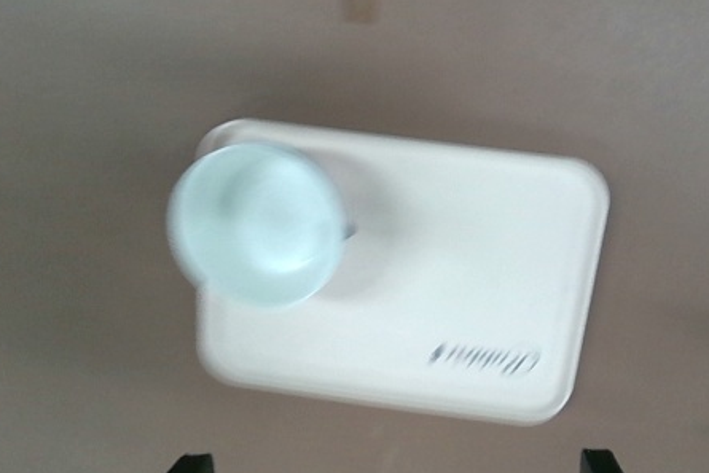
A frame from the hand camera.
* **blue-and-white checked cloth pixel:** Not in frame
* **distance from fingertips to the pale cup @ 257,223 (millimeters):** 338
